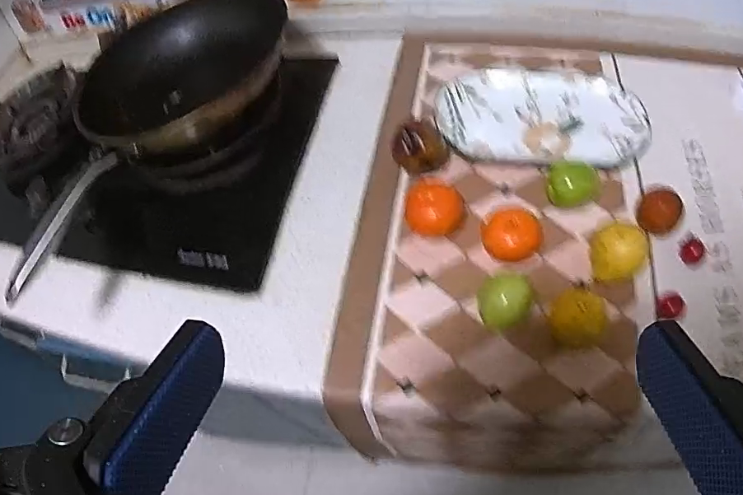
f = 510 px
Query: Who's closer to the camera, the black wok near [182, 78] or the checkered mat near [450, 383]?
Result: The checkered mat.
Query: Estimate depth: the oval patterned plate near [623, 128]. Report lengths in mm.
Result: 628 mm.
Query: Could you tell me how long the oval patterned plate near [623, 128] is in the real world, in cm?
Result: 28.4 cm.
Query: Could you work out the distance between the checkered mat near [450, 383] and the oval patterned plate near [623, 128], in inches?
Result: 15.4 in.
